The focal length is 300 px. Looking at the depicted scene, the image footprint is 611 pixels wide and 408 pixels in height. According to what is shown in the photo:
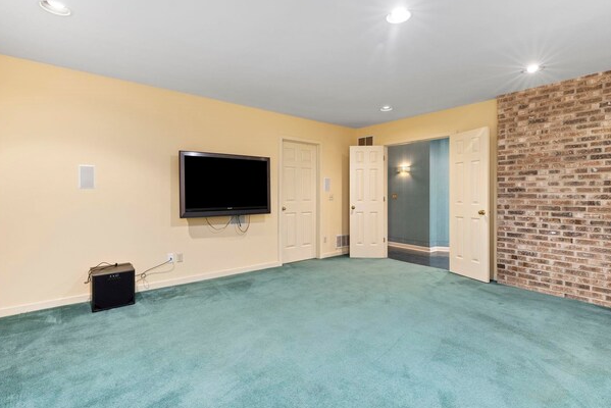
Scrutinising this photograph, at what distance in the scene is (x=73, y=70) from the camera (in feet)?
10.4

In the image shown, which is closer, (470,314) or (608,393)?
(608,393)

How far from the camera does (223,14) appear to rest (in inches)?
88.5

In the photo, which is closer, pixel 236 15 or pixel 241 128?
pixel 236 15

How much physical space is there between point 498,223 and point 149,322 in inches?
172

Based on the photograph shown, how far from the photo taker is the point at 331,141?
5752 mm

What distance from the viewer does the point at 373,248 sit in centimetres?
566

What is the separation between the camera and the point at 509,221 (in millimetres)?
4019

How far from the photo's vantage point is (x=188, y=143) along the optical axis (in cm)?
398

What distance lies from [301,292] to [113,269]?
6.97 ft

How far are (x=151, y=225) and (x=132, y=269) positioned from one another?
0.65 meters

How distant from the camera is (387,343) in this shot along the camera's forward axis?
2408mm

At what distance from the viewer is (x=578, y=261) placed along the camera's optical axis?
3.47 m

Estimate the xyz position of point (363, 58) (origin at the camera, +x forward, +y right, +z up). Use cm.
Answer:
(296, 56, 142)

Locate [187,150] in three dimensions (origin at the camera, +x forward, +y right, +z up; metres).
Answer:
(3.96, -1.58, 0.71)

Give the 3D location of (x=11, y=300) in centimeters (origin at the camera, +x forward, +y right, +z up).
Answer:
(290, -291, -96)

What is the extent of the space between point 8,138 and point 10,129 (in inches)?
3.6

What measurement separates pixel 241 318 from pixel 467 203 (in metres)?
3.50

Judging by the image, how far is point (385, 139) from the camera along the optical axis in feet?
18.5

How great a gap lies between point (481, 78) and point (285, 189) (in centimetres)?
313

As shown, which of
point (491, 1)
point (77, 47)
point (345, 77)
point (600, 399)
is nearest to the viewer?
point (600, 399)

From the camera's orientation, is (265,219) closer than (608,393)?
No

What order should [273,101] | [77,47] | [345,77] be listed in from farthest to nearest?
[273,101] > [345,77] > [77,47]
